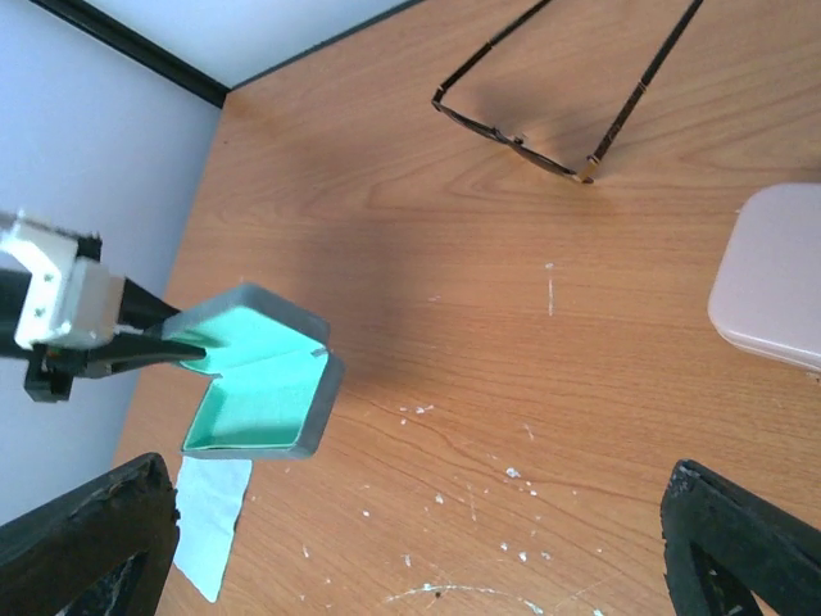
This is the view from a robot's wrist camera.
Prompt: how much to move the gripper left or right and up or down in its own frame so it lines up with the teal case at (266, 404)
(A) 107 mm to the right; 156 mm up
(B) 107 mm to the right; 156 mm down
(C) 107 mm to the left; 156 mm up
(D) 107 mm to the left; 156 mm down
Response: D

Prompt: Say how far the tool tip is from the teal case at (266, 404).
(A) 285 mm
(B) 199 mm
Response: A

